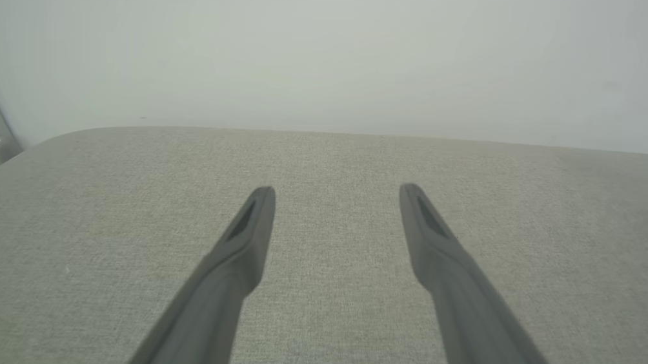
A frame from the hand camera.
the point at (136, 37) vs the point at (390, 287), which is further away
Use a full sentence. Between the point at (136, 37) and the point at (390, 287), the object deeper in the scene is the point at (136, 37).
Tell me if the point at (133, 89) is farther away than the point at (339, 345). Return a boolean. true
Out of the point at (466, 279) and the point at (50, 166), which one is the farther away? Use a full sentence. Ranking the point at (466, 279) and the point at (50, 166) by depth, the farther comes out as the point at (50, 166).
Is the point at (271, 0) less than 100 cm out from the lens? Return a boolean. true
